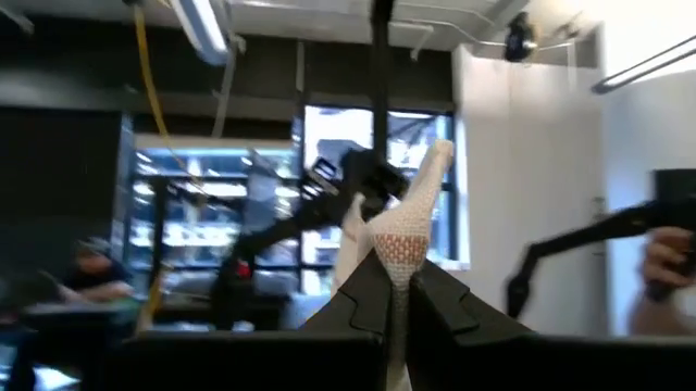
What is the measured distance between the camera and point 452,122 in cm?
369.6

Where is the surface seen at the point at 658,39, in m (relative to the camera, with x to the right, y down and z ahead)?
(2.522, -1.309, 2.862)

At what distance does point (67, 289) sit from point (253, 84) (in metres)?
2.193

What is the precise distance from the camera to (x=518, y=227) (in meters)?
3.358

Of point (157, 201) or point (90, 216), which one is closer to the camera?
point (157, 201)

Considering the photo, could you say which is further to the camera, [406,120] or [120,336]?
[406,120]

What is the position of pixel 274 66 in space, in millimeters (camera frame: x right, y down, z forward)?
(-740, -1279, 3394)

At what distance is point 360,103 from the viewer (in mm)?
3531

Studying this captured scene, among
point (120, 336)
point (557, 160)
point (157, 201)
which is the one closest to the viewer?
point (157, 201)

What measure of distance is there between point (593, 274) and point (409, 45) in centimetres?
290.3

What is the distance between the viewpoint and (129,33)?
3.094 m

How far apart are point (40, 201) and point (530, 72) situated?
15.107 ft

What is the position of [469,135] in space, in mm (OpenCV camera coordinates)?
(1154, -624, 3436)

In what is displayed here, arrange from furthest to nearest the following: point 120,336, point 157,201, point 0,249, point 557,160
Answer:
1. point 557,160
2. point 0,249
3. point 120,336
4. point 157,201

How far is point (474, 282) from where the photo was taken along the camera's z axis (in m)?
3.255

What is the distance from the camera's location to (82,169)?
9.501 ft

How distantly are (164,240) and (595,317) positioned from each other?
143.45 inches

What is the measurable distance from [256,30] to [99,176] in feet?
6.279

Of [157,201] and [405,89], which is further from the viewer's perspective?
[405,89]

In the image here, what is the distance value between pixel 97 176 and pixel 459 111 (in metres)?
3.333

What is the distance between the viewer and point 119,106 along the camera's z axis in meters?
3.016

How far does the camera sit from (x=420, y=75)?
3.732 meters

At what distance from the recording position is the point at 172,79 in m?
3.160
